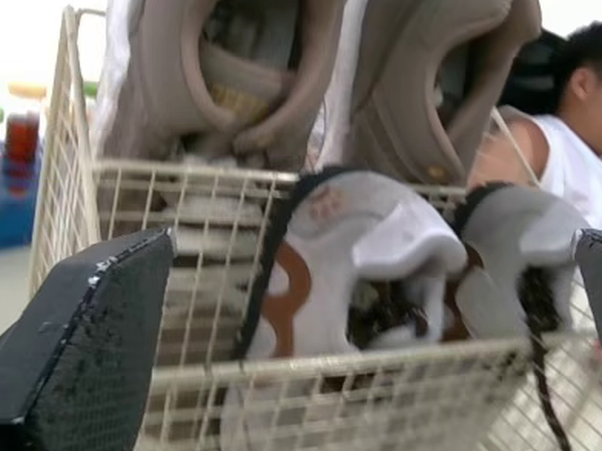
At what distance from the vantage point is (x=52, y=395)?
6.2 cm

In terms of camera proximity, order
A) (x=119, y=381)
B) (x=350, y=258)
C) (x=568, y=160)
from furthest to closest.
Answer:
(x=568, y=160) > (x=350, y=258) > (x=119, y=381)

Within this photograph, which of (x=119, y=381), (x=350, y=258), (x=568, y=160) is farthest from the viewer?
(x=568, y=160)

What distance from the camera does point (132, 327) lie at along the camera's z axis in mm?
82

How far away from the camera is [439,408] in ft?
0.93

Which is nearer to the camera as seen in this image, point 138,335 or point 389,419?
point 138,335

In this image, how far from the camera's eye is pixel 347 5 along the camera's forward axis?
0.945 feet

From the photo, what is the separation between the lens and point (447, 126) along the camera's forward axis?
29.5 centimetres

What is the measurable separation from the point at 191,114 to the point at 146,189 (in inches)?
1.47

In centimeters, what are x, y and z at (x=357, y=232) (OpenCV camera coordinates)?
(2.1, 0.2, 22.2)

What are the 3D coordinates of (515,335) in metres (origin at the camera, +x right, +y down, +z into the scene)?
(0.095, 0.048, 0.264)

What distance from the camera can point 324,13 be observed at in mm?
230

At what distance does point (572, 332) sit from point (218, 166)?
178mm

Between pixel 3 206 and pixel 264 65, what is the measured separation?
1.089 ft

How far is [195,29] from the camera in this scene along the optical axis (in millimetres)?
211

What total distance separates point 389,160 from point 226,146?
8.3 centimetres

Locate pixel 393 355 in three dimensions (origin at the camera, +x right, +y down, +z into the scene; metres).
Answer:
(0.035, 0.048, 0.227)

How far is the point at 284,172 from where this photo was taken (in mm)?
256

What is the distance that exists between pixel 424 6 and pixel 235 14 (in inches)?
3.29

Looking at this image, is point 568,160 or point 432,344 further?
point 568,160

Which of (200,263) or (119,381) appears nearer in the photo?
(119,381)

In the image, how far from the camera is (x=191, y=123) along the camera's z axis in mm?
226

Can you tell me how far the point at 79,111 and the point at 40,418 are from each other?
18.4 cm
